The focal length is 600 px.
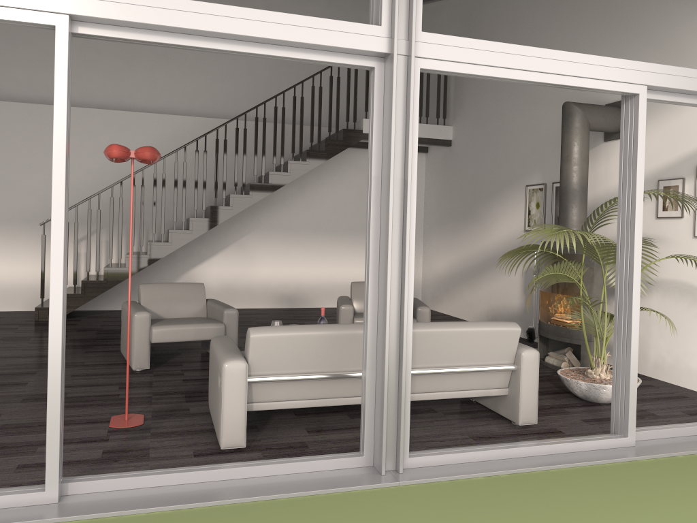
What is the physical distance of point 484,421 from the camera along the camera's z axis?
4.15 meters

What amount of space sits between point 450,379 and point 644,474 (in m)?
1.21

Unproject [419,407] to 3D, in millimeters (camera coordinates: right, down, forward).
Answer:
(525, 1249, 4450)

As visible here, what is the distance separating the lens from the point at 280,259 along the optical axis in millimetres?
9838

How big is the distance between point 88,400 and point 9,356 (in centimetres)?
190

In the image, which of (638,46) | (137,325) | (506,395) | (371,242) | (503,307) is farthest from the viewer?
(503,307)

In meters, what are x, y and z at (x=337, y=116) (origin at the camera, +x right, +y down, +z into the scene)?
(-0.17, -1.83, 9.05)

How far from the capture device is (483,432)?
3923 mm

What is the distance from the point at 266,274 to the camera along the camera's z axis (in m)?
9.78

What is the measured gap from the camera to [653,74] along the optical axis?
144 inches

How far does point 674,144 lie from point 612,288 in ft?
4.61

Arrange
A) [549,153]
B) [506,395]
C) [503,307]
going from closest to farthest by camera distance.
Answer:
[506,395] → [549,153] → [503,307]

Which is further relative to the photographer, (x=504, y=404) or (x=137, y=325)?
(x=137, y=325)

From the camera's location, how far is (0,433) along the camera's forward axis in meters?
3.66

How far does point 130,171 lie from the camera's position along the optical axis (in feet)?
29.9

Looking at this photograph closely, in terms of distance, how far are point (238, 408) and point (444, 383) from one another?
1353mm

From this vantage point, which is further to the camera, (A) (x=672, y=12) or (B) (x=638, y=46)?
(B) (x=638, y=46)

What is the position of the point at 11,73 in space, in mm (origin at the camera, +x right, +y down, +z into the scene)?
(-5318, -2600, 9511)

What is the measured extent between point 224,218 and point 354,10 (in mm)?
5078

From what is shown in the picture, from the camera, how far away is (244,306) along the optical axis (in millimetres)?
9677

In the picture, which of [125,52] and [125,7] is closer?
[125,7]

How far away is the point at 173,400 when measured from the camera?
14.6ft

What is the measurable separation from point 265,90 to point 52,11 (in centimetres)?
820
